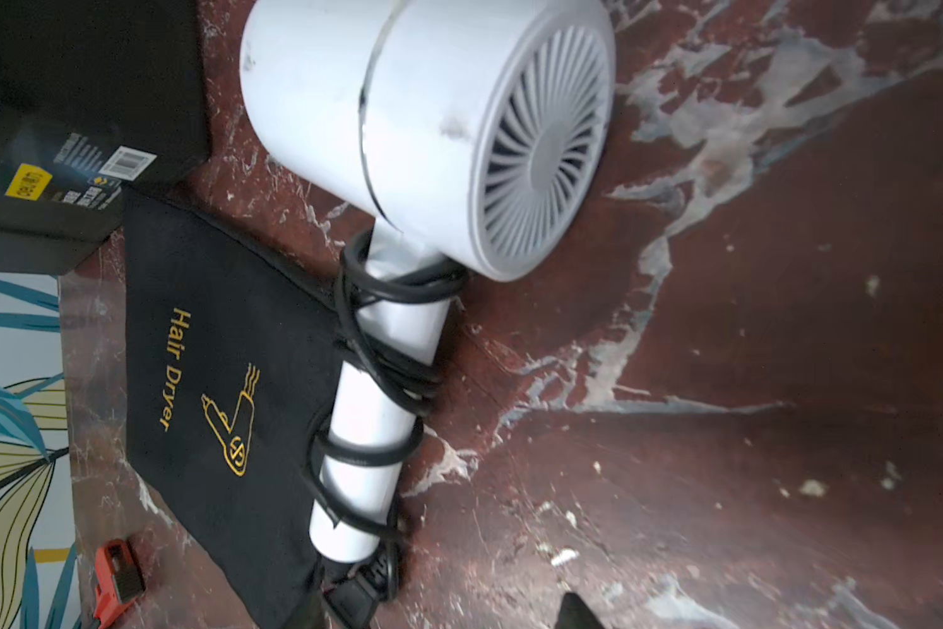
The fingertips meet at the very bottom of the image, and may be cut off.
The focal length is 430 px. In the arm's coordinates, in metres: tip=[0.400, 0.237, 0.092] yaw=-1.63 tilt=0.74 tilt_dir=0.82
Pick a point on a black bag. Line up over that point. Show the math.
Black bag: pixel (231, 319)
Going straight down, the gripper lands at: (560, 515)
Error right in the picture ≈ -0.213 m
Error up in the picture ≈ 0.078 m
Picture right, in the arm's axes = (cos(yaw), sin(yaw)) = (cos(-1.63), sin(-1.63)) = (-0.059, -0.998)
Picture up, in the arm's axes = (-sin(yaw), cos(yaw)) = (0.998, -0.059)
Move = error right * picture right + error up * picture up = -0.213 * (-0.059, -0.998) + 0.078 * (0.998, -0.059) = (0.090, 0.208) m
Goal = tip + move = (0.400, 0.237) + (0.090, 0.208) = (0.490, 0.445) m
Length of the move = sqrt(0.090^2 + 0.208^2) = 0.227 m
Already lined up (within 0.02 m)? 0.227 >= 0.02, so no
